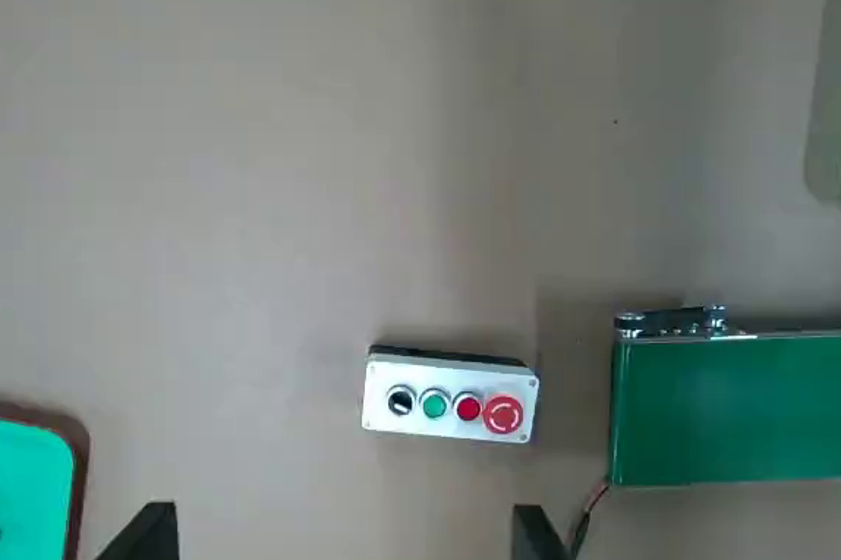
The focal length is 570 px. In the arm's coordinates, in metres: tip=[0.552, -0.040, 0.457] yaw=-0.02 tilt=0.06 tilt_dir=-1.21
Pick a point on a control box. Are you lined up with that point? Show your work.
Control box: pixel (450, 398)
Going straight down, the gripper lands at: (368, 297)
Offset right in the image ≈ 0.080 m
Offset up in the image ≈ -0.089 m
Image right, in the arm's axes = (cos(yaw), sin(yaw)) = (cos(-0.02), sin(-0.02)) = (1.000, -0.020)
Image up, in the arm's axes = (-sin(yaw), cos(yaw)) = (0.020, 1.000)
Move = offset right * image right + offset up * image up = 0.080 * (1.000, -0.020) + (-0.089) * (0.020, 1.000) = (0.078, -0.091) m
Goal = tip + move = (0.552, -0.040) + (0.078, -0.091) = (0.630, -0.131) m
Length of the move = sqrt(0.078^2 + (-0.091)^2) = 0.120 m
Lined up (within 0.02 m)? 0.120 >= 0.02, so no
